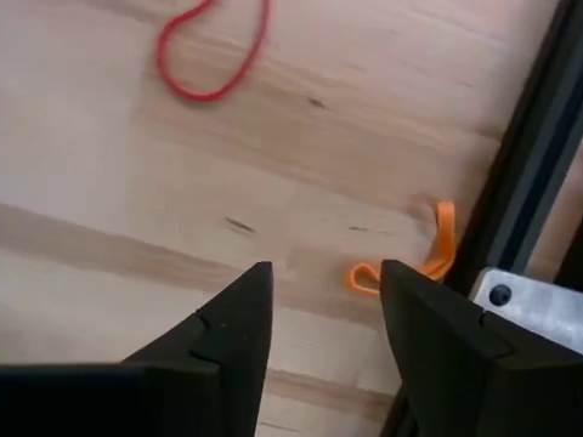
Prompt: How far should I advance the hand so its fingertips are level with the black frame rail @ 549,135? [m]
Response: Roughly 0.059 metres

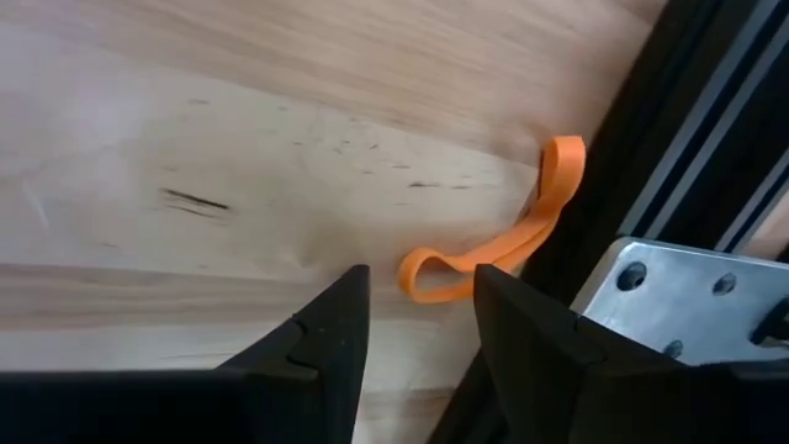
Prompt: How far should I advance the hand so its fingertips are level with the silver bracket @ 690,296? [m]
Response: Roughly 0.018 metres

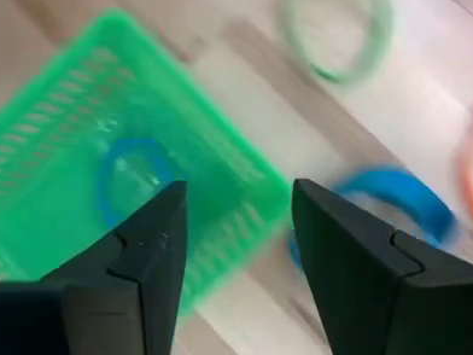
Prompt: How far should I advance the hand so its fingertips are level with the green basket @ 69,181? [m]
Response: Roughly 0.098 metres

